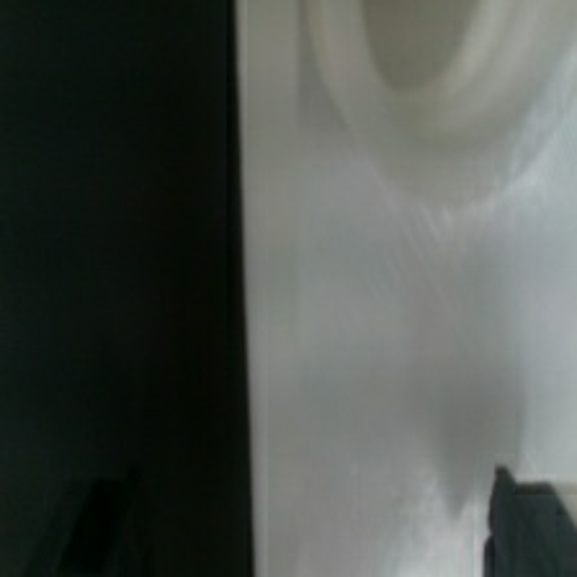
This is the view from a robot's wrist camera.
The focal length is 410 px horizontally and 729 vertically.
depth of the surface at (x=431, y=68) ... 80 millimetres
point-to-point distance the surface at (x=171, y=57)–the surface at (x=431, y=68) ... 51 millimetres
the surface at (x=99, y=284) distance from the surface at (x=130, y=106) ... 21 millimetres
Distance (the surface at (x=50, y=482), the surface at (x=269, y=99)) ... 71 millimetres
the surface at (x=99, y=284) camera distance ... 84 millimetres
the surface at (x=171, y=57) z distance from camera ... 80 millimetres
